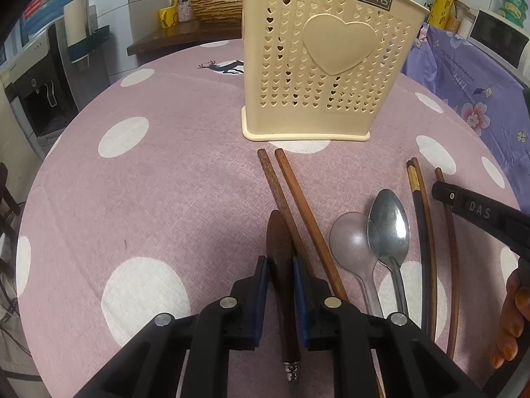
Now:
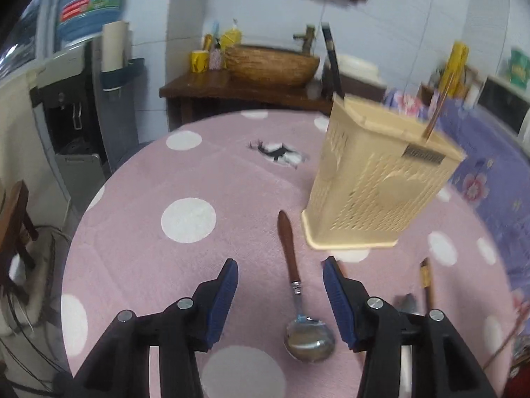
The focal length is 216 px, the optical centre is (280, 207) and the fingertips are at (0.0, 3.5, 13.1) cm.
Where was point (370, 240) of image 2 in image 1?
[329, 129]
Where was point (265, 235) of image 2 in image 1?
[195, 133]
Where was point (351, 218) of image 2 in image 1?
[285, 88]
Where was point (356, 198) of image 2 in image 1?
[277, 55]
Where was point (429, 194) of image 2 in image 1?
[392, 57]
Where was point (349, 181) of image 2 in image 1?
[257, 30]
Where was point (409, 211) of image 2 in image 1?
[370, 80]
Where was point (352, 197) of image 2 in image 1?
[270, 53]
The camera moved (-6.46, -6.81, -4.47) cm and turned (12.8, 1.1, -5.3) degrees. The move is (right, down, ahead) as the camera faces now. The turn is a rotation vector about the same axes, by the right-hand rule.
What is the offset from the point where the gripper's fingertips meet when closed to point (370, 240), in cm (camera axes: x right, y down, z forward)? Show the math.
In image 1: (329, 129)
Lens distortion: too large to triangulate
Depth by eye ≈ 24.7 cm
Right of the camera ≈ 11.0 cm
Down from the camera ≈ 4.1 cm
From the fingertips = (right, down, depth) − fingertips = (11.0, 4.1, 24.7) − (0.0, 3.5, 13.1) = (11.0, 0.6, 11.6) cm
Would the fingertips close on that exact spot? no
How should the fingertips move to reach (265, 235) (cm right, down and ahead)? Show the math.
In image 1: (195, 133)
Lens distortion: too large to triangulate
Depth by eye ≈ 24.4 cm
Right of the camera = (x − centre x) × depth ÷ focal length = (265 − 280) × 24.4 ÷ 216 = -1.7 cm
Down from the camera = (y − centre y) × depth ÷ focal length = (235 − 207) × 24.4 ÷ 216 = 3.2 cm
From the fingertips = (right, down, depth) − fingertips = (-1.7, 3.2, 24.4) − (0.0, 3.5, 13.1) = (-1.7, -0.3, 11.3) cm
Would the fingertips close on that exact spot? no
